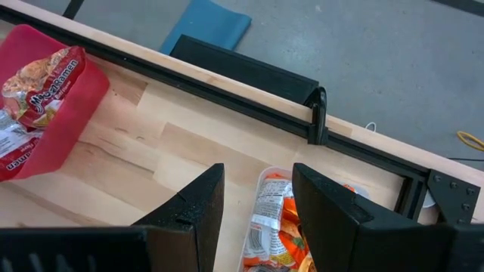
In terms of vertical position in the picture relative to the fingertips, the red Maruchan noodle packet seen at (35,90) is further up.
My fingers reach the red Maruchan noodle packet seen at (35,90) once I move 259 mm to the left, 4 mm up and 199 mm forward.
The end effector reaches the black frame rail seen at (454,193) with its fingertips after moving 257 mm to the right, 118 mm down and 164 mm forward.
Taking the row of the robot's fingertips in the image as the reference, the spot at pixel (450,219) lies below it.
